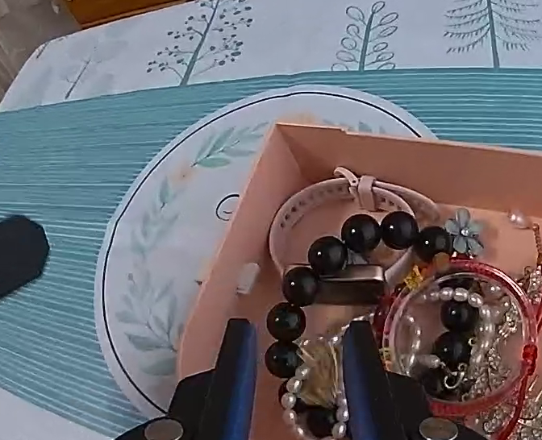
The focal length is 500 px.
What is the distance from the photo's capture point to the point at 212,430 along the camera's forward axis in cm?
7.8

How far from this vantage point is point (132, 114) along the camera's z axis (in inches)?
13.38

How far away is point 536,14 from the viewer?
0.257 metres

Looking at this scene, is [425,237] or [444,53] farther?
[444,53]

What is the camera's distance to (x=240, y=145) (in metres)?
0.284

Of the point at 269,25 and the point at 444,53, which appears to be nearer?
the point at 444,53

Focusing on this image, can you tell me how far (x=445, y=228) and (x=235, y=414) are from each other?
5.36 inches

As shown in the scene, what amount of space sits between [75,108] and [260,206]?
0.243 meters

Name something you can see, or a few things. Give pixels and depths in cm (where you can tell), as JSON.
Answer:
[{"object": "black bead bracelet", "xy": [331, 259]}, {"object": "white watch strap", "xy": [316, 203], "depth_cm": 23.2}, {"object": "red bangle", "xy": [508, 308]}, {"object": "pearl bracelet", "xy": [316, 421]}]

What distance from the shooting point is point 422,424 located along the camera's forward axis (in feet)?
0.260

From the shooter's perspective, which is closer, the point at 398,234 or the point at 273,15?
the point at 398,234

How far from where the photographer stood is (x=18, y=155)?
1.232 ft

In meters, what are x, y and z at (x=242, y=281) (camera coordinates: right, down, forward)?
(-0.012, 0.025, 0.203)

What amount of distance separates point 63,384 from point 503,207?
0.789 feet

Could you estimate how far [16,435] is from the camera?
0.238 metres

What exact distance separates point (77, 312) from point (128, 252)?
0.046 m

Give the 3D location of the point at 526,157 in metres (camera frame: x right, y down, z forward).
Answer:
(0.095, -0.023, 0.166)

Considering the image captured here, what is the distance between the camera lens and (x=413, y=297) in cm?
18.2
